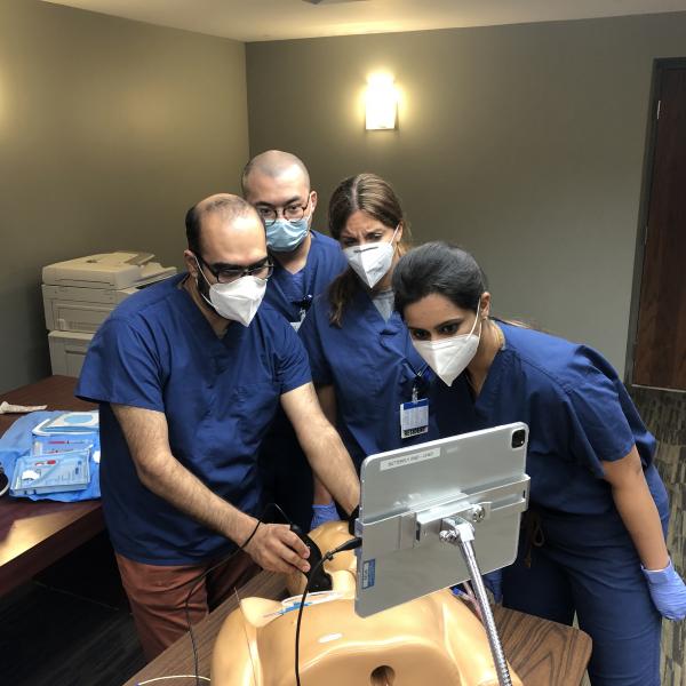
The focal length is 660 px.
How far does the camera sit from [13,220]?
3.12 m

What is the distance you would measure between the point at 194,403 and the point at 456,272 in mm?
607

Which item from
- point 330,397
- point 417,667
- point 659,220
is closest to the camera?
point 417,667

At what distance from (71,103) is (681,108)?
10.8 ft

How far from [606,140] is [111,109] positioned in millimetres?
2758

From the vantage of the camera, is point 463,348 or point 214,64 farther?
point 214,64

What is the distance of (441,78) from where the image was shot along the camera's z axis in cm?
406

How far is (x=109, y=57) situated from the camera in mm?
3529

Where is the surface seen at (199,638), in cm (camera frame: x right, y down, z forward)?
(-25, 52, 117)

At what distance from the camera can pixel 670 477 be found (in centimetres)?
314

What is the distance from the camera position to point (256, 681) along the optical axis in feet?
3.07

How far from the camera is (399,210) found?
1.68 meters

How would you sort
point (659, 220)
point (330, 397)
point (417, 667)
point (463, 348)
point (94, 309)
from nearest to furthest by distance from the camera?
point (417, 667)
point (463, 348)
point (330, 397)
point (94, 309)
point (659, 220)

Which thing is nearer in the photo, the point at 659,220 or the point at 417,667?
the point at 417,667

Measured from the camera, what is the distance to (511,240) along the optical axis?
4.16m

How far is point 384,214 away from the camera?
1636 mm

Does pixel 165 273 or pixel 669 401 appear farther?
pixel 669 401

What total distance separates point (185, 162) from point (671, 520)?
11.0ft

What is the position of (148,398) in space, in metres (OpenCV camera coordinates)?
(-0.38, 0.11, 1.29)

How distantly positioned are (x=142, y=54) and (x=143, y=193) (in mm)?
768

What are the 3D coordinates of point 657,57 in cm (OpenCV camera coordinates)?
(169, -153, 356)

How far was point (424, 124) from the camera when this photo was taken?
4184mm

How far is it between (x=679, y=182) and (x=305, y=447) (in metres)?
3.30
